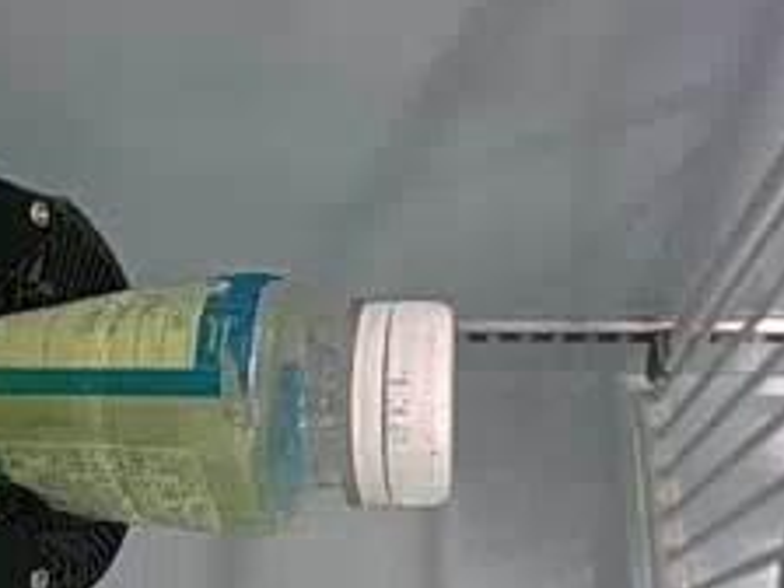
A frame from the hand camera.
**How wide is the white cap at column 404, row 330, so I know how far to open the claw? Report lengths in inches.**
Looks like 0.7 in.

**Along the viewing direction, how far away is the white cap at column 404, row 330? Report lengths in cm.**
It's about 14.0 cm away.

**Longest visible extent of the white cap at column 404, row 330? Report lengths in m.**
I'd say 0.038 m.

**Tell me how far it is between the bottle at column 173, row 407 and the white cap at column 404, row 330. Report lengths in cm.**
Close to 4.4 cm.

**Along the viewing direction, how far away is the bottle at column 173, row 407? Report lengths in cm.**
It's about 13.2 cm away.

